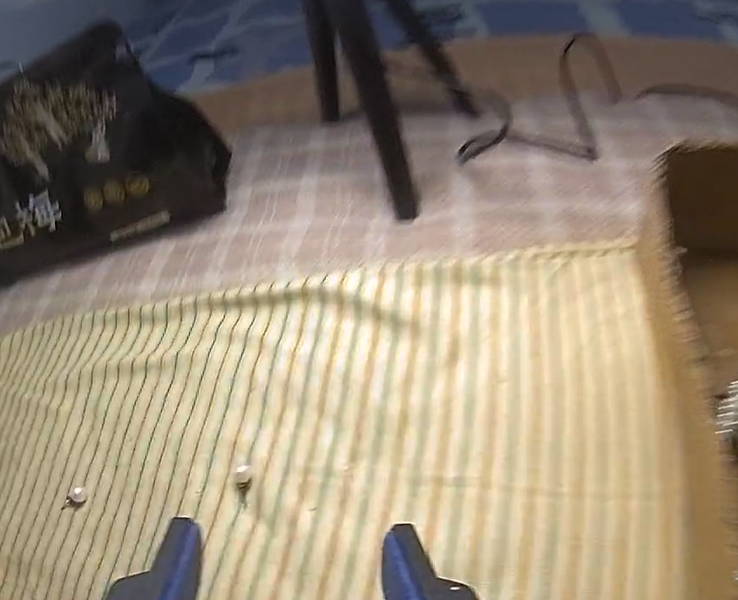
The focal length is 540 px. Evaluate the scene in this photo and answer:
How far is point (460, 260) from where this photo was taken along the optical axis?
26.9 centimetres

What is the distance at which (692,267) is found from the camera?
230mm

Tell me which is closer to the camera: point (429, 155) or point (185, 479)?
point (185, 479)

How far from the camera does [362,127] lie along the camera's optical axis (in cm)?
37.5

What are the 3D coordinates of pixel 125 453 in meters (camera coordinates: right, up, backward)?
(-0.122, -0.075, -0.242)

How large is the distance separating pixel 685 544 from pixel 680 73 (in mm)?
358

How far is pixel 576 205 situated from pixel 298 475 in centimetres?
20.5

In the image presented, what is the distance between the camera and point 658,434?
0.628 ft

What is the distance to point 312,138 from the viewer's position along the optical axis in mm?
379

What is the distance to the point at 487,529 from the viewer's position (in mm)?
185

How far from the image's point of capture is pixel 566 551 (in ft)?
0.563

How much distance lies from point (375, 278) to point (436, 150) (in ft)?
0.392

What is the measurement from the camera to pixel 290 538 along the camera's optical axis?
0.199 m

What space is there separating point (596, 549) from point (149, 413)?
219 mm

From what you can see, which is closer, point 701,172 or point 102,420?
point 701,172

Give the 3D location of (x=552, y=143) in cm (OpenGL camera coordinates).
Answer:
(11.9, 10.2, -32.0)

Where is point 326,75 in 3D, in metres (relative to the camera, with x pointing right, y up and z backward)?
(-0.024, 0.159, -0.354)

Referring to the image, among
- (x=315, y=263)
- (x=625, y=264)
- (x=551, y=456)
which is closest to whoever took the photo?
(x=551, y=456)

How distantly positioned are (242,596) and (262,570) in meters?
0.013

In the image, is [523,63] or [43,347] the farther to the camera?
[523,63]

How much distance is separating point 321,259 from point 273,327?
0.051m

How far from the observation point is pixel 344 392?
23.7cm

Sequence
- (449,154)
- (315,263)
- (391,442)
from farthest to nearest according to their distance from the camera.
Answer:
1. (449,154)
2. (315,263)
3. (391,442)
